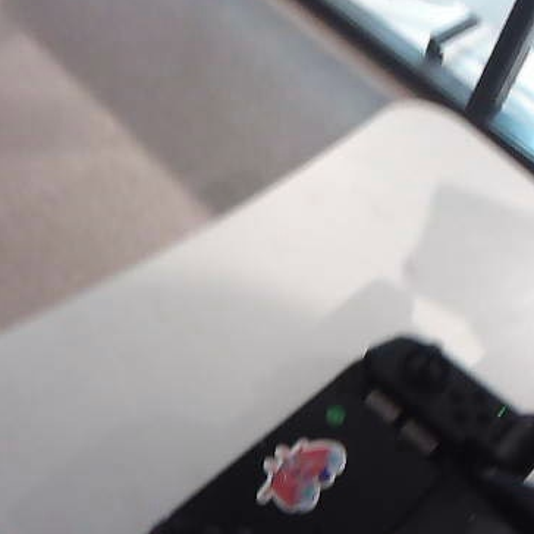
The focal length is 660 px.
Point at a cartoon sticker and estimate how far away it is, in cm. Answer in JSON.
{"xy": [304, 470], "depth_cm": 34.4}
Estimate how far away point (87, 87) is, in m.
1.563
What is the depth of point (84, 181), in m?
1.396
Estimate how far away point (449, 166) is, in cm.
54.4
